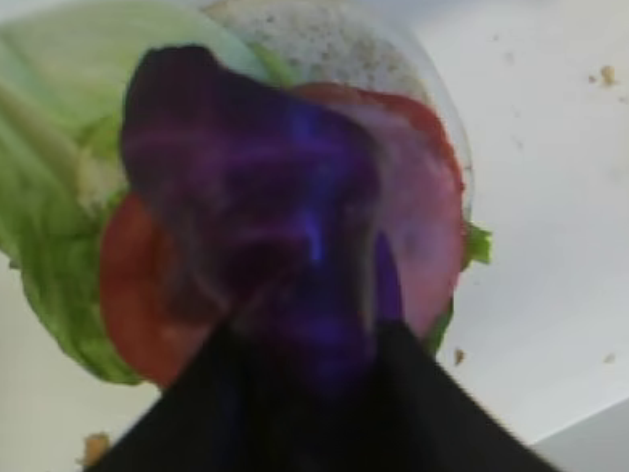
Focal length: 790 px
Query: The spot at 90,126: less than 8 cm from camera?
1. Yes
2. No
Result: 2
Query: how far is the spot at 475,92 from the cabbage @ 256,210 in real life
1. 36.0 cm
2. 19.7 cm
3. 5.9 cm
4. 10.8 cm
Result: 4
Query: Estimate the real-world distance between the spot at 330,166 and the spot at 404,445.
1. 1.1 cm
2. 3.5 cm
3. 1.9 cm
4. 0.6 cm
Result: 2
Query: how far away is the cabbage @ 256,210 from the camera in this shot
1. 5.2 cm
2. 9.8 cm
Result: 2
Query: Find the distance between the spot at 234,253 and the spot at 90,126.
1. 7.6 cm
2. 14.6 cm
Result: 1
